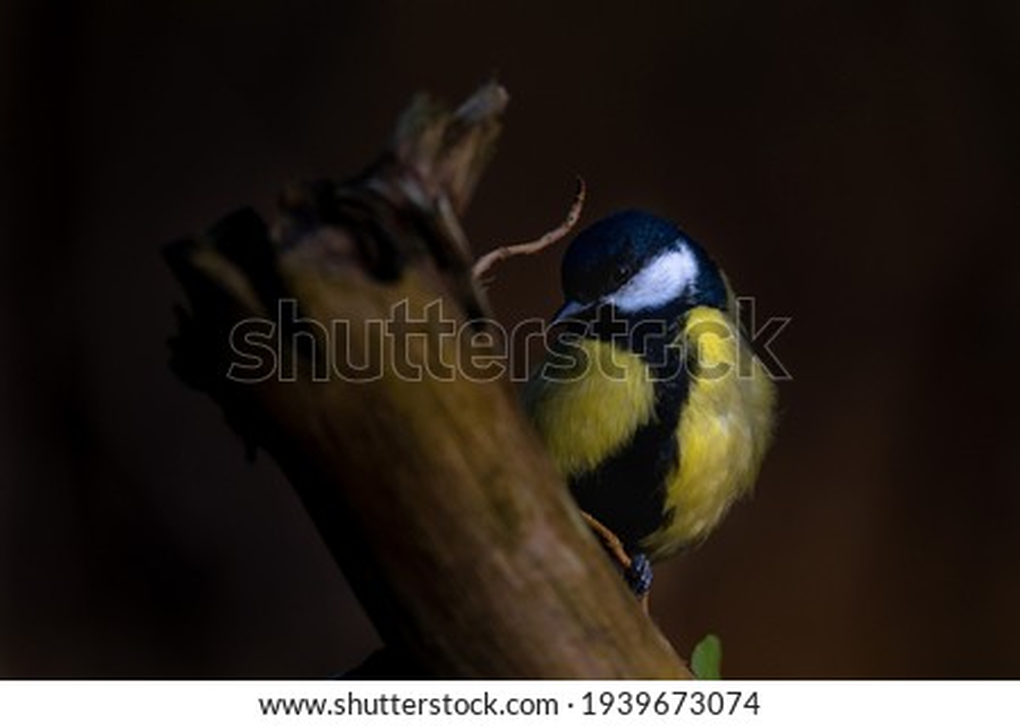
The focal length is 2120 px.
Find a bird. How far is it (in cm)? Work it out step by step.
Location: (651, 386)
Endpoints: (629, 209), (647, 586)
Span in the image = √((647 - 629)² + (586 - 209)²) = 377 px
Actual span ≈ 9.2 cm
Distance from the camera = focal length × actual span / span in the image = 2120 × 9.2 / 377 = 51.7 cm
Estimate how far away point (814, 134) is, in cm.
54.5
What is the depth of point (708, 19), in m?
0.548
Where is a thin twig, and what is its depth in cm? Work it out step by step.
Location: (533, 243)
Endpoints: (474, 277), (583, 205)
Span in the image = √((583 - 474)² + (277 - 205)²) = 131 px
Actual span ≈ 2.7 cm
Distance from the camera = focal length × actual span / span in the image = 2120 × 2.7 / 131 = 43.7 cm
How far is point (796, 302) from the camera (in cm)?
54.6
